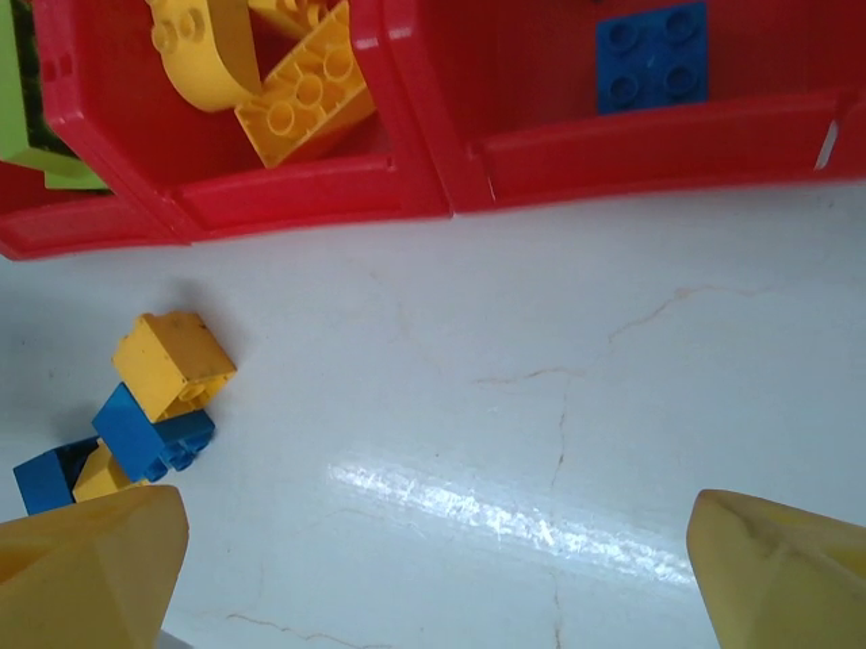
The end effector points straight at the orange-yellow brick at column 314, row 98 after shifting 4.8 cm to the left and 5.8 cm up.
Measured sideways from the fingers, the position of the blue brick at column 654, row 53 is 6.6 cm to the right.
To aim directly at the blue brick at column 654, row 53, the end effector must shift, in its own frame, up.
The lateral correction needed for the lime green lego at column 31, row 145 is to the left.
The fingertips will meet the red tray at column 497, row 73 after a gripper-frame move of 2.2 cm to the right, 6.7 cm up and 14.5 cm forward.
